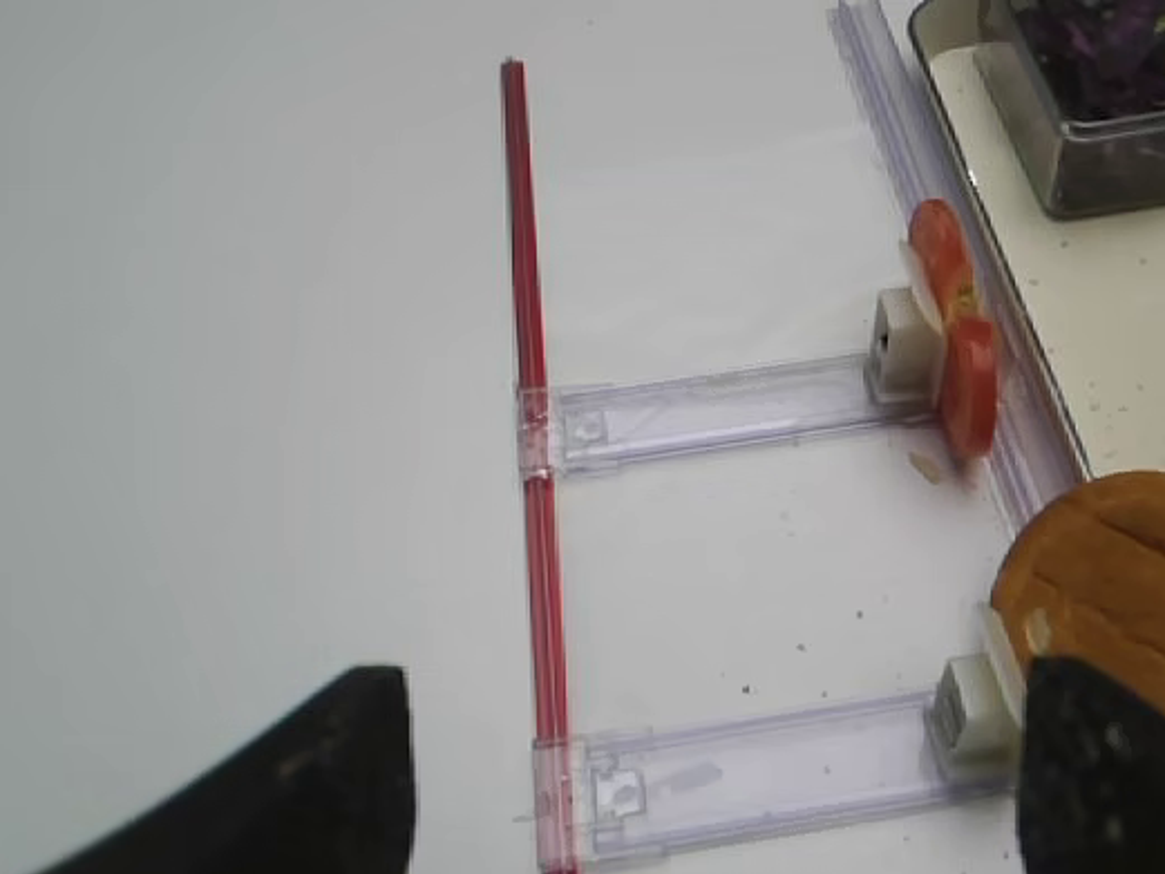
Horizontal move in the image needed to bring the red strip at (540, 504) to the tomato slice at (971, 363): right.
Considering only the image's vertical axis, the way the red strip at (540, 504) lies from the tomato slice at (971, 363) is down.
